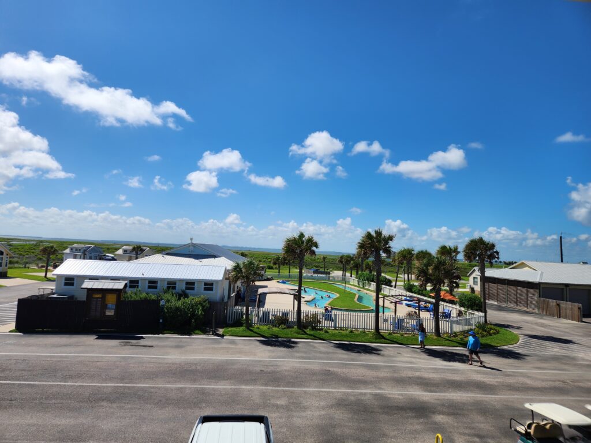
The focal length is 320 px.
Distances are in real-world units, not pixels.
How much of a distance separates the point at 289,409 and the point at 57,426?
24.3 feet

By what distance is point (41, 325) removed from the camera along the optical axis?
21.4m

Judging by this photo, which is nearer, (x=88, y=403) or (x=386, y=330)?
(x=88, y=403)

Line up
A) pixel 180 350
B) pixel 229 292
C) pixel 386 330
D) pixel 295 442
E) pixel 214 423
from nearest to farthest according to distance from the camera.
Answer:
pixel 214 423 < pixel 295 442 < pixel 180 350 < pixel 386 330 < pixel 229 292

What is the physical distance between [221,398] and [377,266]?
611 inches

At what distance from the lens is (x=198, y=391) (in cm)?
1275

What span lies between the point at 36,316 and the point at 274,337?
15.9m

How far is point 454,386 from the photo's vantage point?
14398 millimetres

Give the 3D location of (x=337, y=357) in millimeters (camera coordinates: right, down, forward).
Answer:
(2361, 7703, 18031)

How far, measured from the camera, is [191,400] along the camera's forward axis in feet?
39.4

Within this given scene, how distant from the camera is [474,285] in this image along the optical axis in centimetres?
5481

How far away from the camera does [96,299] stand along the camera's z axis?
22.3 meters

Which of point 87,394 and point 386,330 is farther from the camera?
point 386,330

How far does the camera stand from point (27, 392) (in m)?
12.1

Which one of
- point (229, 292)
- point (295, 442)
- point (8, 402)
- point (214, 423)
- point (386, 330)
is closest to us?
point (214, 423)

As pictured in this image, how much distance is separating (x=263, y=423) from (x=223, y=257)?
28.9m

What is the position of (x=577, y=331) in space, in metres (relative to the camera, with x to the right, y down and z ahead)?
(24.89, 9.76, 28.20)

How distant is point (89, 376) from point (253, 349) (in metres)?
8.24

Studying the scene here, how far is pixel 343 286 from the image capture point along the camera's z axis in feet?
188

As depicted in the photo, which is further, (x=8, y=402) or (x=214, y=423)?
(x=8, y=402)

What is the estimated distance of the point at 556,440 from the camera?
8.41 m

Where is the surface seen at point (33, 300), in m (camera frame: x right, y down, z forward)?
(-17.37, 5.25, 21.16)

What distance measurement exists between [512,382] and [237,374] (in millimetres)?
13116
